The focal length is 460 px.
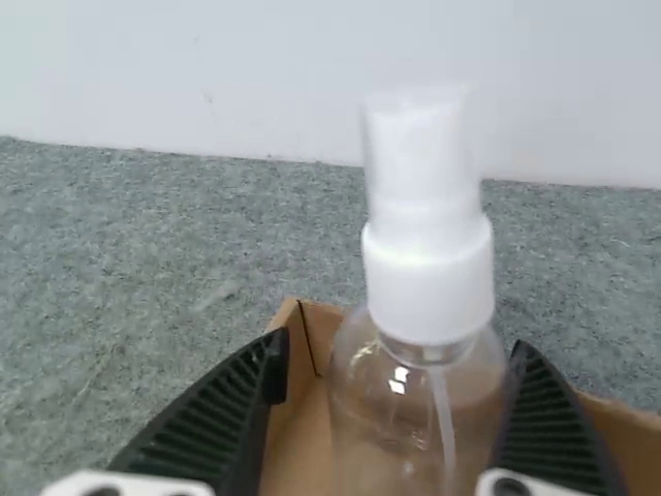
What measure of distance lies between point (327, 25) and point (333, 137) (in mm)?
70

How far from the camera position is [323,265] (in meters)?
0.26

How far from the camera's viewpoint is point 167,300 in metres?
0.24

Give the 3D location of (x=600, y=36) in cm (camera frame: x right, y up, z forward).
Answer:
(13.1, 10.6, 23.4)

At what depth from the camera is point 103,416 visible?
0.650 ft

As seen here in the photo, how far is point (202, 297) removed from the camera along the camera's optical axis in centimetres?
24.1

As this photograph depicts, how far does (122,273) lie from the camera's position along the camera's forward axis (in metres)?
0.25

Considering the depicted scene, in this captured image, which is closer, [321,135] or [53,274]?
[53,274]

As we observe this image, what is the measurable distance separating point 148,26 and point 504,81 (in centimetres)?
20.5

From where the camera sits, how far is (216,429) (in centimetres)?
9.2

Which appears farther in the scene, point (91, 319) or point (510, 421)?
point (91, 319)

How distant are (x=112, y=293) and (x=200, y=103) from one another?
13.3 cm

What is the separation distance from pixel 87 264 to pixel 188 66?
0.13 m

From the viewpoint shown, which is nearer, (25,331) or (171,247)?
(25,331)

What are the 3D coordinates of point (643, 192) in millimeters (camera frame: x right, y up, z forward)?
(186, 34, 287)

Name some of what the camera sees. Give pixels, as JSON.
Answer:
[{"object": "clear bottle", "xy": [423, 320]}]

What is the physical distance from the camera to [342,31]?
25.4 centimetres

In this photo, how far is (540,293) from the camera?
0.780ft
